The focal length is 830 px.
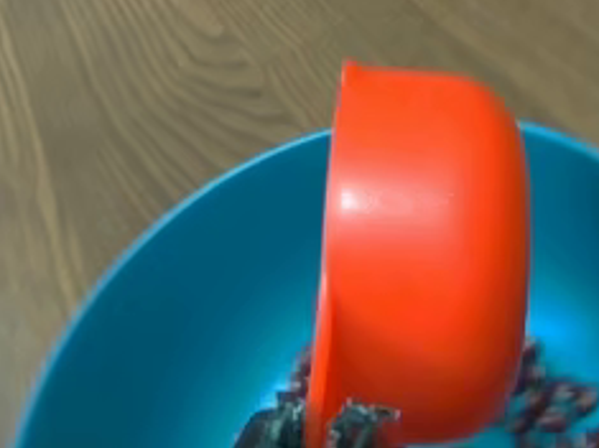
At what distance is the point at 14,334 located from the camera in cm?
38.5

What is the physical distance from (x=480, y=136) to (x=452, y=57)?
28.4cm

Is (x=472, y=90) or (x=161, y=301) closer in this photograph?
(x=472, y=90)

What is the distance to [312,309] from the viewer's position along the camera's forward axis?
10.37 inches

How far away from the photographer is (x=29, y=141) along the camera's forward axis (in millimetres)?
483

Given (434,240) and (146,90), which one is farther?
(146,90)

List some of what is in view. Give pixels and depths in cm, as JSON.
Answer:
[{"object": "orange scoop", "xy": [419, 273], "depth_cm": 11.4}, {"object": "blue bowl", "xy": [90, 441], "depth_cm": 22.2}]

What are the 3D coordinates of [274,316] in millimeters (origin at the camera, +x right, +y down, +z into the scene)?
(-8, 28, 260)

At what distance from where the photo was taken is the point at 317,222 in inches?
9.76

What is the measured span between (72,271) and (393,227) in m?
0.31

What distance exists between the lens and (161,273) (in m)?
0.24

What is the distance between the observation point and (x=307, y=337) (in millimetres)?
264

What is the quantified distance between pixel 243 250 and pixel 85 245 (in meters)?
0.18

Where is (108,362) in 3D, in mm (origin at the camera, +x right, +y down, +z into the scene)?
(-51, 37, 229)

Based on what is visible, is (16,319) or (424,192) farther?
(16,319)

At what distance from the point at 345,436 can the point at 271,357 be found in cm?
17.7

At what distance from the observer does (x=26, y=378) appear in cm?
36.5

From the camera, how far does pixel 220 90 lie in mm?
445
